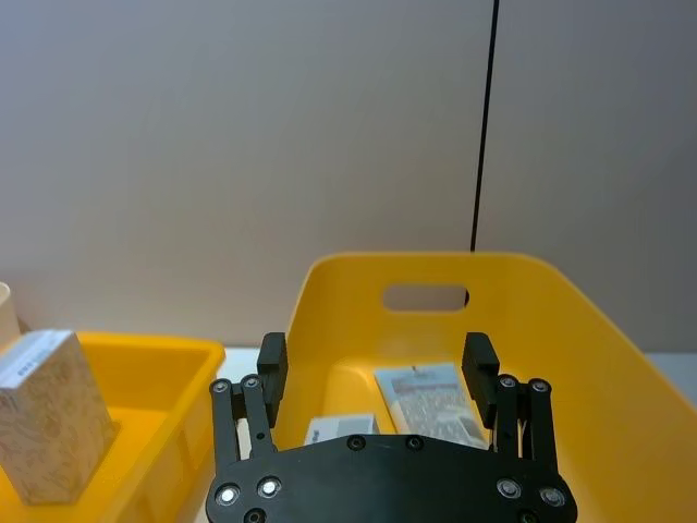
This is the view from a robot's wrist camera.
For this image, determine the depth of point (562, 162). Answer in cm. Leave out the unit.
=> 36.3
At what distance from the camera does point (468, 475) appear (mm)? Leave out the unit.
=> 110
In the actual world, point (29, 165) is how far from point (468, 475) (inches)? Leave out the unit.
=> 17.6
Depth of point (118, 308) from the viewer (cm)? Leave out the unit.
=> 44.7
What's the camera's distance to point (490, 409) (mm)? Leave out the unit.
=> 144
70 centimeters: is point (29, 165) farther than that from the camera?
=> Nope.
